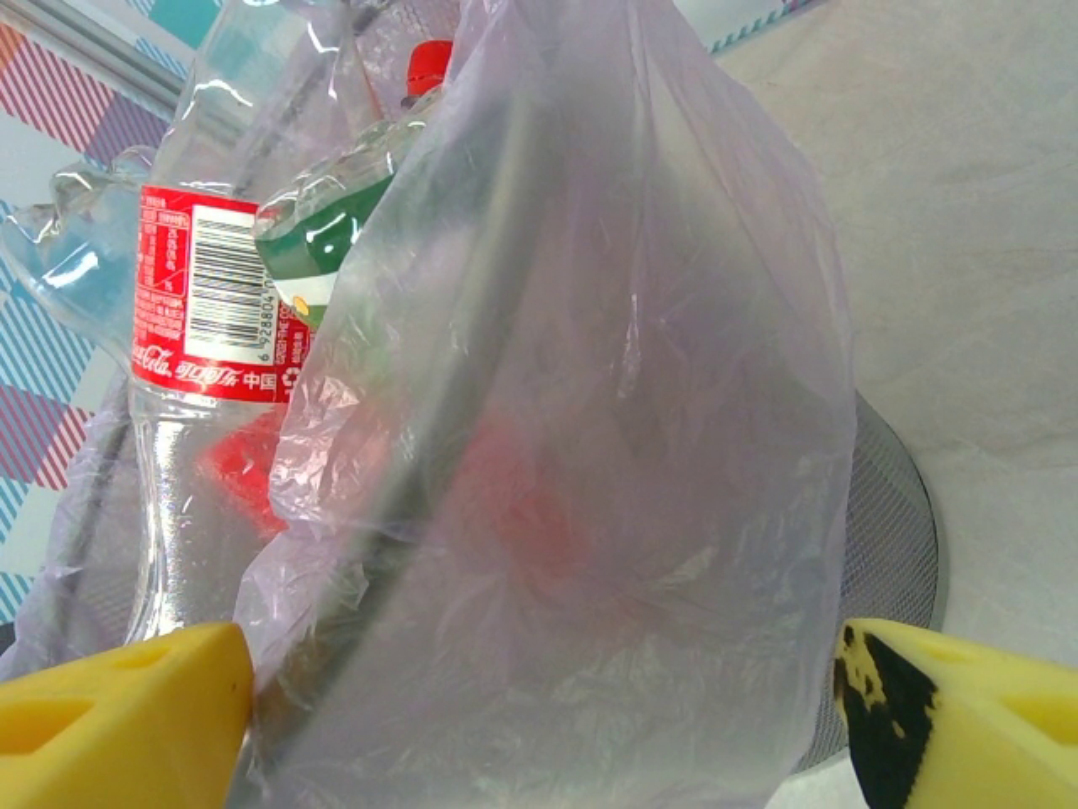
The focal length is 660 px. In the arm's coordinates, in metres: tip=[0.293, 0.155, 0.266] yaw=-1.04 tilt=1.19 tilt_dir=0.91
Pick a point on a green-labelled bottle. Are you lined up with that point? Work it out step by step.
Green-labelled bottle: pixel (314, 253)
Where the gripper would land, going straight down: (1002, 772)
Error right in the picture ≈ -0.014 m
Error up in the picture ≈ 0.061 m
Picture right, in the arm's axes = (cos(yaw), sin(yaw)) = (cos(-1.04), sin(-1.04)) = (0.506, -0.862)
Picture up, in the arm's axes = (-sin(yaw), cos(yaw)) = (0.862, 0.506)
Move = error right × picture right + error up × picture up = -0.014 × (0.506, -0.862) + 0.061 × (0.862, 0.506) = (0.045, 0.043) m
Goal = tip + move = (0.293, 0.155) + (0.045, 0.043) = (0.338, 0.198) m
Distance to move = √(0.045² + 0.043²) = 0.062 m
Lined up (within 0.02 m)? 0.062 ≥ 0.02, so no
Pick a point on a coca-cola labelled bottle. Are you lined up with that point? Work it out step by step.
Coca-cola labelled bottle: pixel (194, 337)
Where the gripper would land, going straight down: (1002, 772)
Error right in the picture ≈ -0.071 m
Error up in the picture ≈ 0.074 m
Picture right, in the arm's axes = (cos(yaw), sin(yaw)) = (cos(-1.04), sin(-1.04)) = (0.506, -0.862)
Picture up, in the arm's axes = (-sin(yaw), cos(yaw)) = (0.862, 0.506)
Move = error right × picture right + error up × picture up = -0.071 × (0.506, -0.862) + 0.074 × (0.862, 0.506) = (0.028, 0.099) m
Goal = tip + move = (0.293, 0.155) + (0.028, 0.099) = (0.321, 0.254) m
Distance to move = √(0.028² + 0.099²) = 0.103 m
Lined up (within 0.02 m)? 0.103 ≥ 0.02, so no
